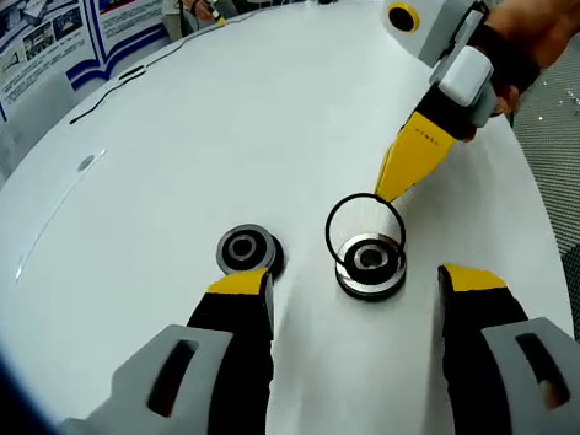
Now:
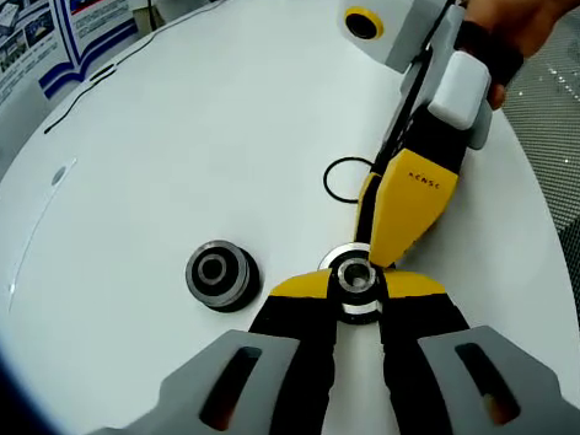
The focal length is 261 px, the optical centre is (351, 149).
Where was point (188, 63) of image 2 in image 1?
[220, 69]
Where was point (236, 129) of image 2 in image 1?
[268, 132]
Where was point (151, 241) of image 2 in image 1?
[181, 223]
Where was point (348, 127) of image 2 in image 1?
[371, 135]
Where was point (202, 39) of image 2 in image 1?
[232, 49]
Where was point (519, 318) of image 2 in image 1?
hidden
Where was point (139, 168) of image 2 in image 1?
[172, 160]
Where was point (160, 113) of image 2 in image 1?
[193, 113]
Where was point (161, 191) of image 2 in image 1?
[194, 180]
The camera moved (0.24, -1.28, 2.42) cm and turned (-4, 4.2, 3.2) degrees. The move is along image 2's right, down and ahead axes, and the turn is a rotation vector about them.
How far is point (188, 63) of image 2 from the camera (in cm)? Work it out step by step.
Match in image 1: (220, 69)
Lens distortion: too large to triangulate
Estimated depth ~ 41.2 cm
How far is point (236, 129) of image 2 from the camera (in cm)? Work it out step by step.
Match in image 1: (268, 132)
Lens distortion: too large to triangulate
Estimated depth ~ 24.5 cm
